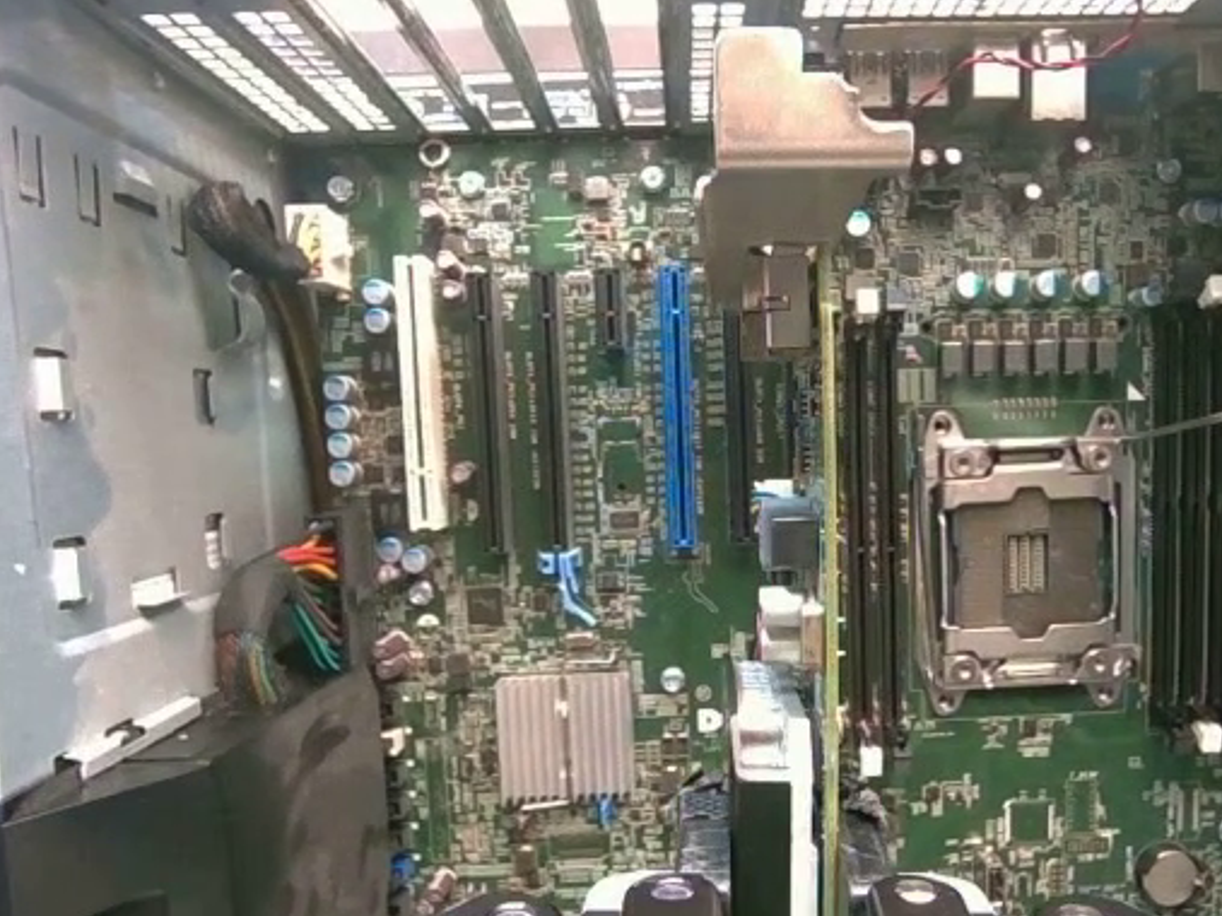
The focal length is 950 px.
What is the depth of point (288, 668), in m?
0.264
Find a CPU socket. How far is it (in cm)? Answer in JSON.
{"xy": [1025, 521], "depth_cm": 31.8}
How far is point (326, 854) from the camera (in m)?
0.251
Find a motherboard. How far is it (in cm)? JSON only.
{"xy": [596, 485], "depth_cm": 31.5}
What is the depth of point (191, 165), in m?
0.246
